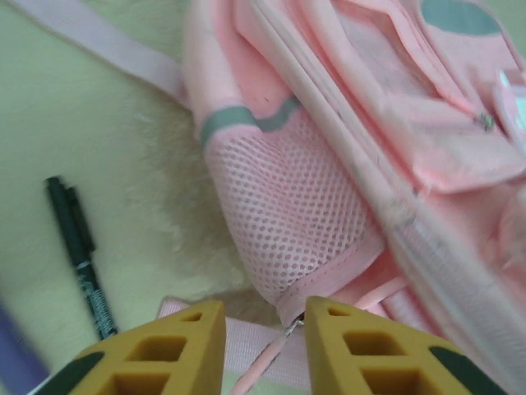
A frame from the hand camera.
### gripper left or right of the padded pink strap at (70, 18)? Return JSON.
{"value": "right"}

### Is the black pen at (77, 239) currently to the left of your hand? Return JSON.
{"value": true}

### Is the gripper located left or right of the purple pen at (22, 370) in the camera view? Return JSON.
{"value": "right"}

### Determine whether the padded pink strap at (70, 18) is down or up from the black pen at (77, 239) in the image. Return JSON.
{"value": "up"}

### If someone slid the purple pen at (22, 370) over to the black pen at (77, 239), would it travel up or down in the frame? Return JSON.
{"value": "up"}

